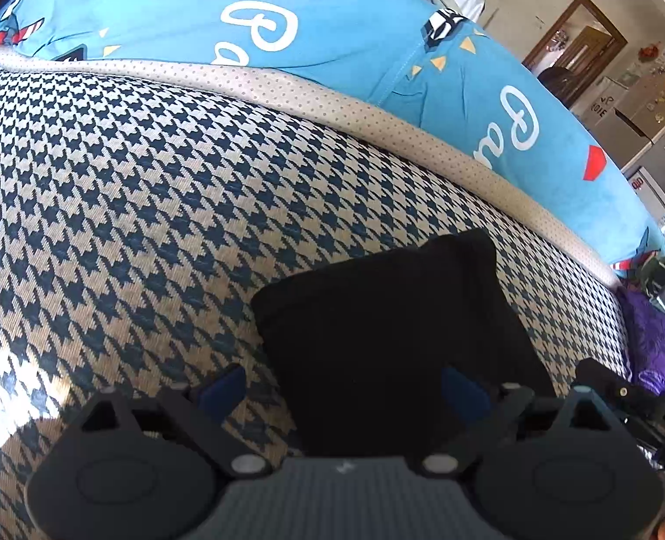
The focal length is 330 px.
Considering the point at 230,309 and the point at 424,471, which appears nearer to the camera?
the point at 424,471

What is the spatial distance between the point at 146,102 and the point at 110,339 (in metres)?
0.227

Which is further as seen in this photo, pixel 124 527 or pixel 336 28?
pixel 336 28

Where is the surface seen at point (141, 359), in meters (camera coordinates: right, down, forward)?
(-0.105, 0.047, 0.150)

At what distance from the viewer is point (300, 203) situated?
0.813 feet

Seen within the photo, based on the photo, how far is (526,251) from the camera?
0.364 meters

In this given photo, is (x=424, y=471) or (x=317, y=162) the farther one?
(x=317, y=162)

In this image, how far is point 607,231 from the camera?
435 millimetres

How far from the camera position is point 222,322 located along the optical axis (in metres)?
0.182

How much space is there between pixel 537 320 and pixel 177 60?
47.1 cm

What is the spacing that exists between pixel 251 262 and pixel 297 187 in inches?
3.24

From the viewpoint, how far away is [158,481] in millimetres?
51

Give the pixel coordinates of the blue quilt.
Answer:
(337, 57)

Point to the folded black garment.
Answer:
[380, 340]

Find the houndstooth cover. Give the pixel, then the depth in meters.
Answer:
(141, 201), 0.195 meters

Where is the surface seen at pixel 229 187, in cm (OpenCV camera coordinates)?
(-7.7, -6.2, 22.9)

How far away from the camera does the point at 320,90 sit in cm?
30.4

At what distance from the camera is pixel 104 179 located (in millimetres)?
190

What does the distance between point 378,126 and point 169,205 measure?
229 millimetres

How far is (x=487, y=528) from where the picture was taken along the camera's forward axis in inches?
1.54
